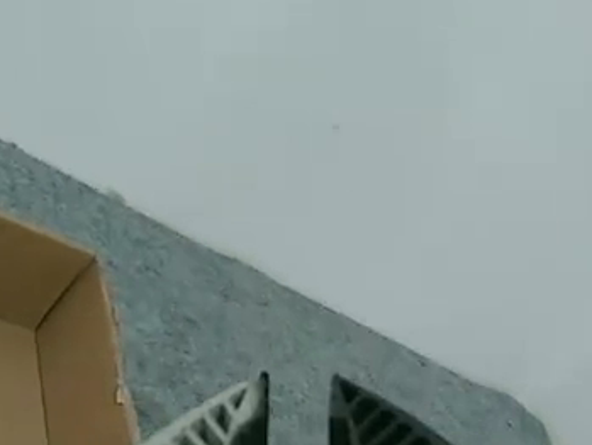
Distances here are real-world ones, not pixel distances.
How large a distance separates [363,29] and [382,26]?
0.046ft

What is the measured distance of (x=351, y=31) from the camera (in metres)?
0.56

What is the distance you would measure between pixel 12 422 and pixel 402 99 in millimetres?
381

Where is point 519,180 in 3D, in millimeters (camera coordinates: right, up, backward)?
(202, 38, -683)

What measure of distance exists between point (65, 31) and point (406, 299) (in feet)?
1.29

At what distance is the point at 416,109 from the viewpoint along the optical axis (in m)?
0.61

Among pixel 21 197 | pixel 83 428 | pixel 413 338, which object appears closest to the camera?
pixel 83 428

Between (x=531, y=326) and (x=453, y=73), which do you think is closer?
(x=453, y=73)

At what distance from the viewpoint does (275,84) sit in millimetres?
576

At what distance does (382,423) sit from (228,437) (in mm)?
23

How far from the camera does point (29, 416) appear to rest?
354mm

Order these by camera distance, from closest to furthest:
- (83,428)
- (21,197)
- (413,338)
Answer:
(83,428)
(21,197)
(413,338)

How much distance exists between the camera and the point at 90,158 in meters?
0.58

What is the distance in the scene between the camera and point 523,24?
0.59 m

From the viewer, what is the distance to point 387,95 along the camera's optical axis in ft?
1.98

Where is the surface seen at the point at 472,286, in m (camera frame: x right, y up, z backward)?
(0.178, -0.064, -0.759)

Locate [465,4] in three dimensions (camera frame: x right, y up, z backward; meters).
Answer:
(0.125, 0.159, -0.567)

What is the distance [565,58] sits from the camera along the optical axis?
0.61 meters

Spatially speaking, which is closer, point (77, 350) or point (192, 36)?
point (77, 350)

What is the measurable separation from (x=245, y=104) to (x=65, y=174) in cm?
13.8

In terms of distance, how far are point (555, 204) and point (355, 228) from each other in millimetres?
196

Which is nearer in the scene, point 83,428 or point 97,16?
point 83,428

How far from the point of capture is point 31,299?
0.39 metres
